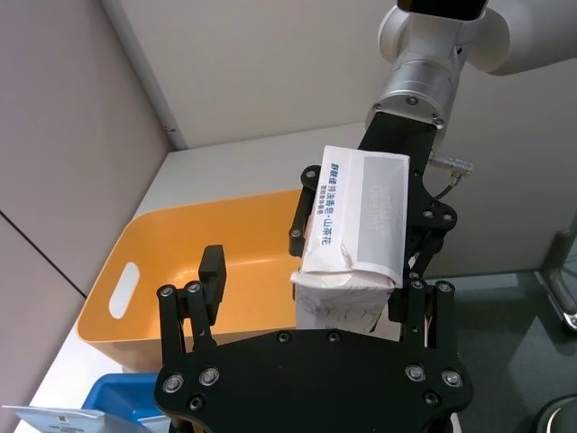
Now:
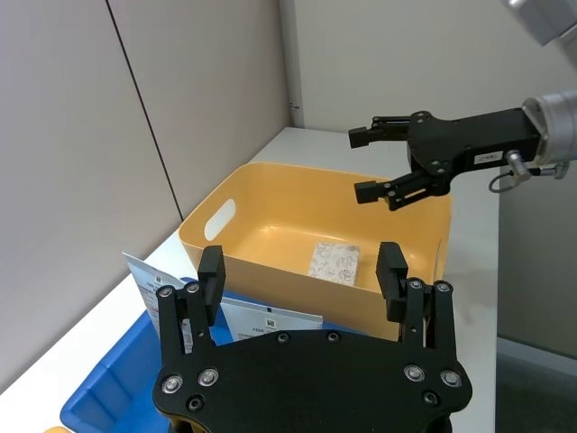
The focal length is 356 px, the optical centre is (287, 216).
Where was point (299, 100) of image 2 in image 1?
[173, 123]
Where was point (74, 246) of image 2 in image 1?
out of view
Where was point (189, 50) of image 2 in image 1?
[22, 111]
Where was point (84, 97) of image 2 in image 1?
out of view
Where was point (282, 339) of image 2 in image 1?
on the gripper
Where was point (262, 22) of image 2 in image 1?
[103, 54]
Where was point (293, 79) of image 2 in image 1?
[159, 104]
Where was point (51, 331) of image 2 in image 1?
out of view
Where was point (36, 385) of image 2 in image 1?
out of view
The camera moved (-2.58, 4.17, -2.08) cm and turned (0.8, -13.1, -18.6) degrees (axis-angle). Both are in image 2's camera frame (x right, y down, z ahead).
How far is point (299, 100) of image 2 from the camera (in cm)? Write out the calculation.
Same point in image 1: (173, 123)
Lens distortion: small
Without the rotation = (173, 123) rotated by (-0.8, 13.1, 18.6) degrees = (290, 114)
Disparity in y = 114 − 100 = 14 px
Pixels from centre = 114 − 216 = -102 px
Depth = (focal length × move down − pixels from centre × move ahead) / disparity = (356 × 4.17 − (-102) × (-2.08)) / 14 = (1484.52 − 212.16) / 14 = 1272.36 / 14 = 90.9 cm
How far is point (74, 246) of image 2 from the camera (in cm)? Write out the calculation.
Same point in image 1: out of view, so can't triangulate
Depth ≈ 44.5 cm
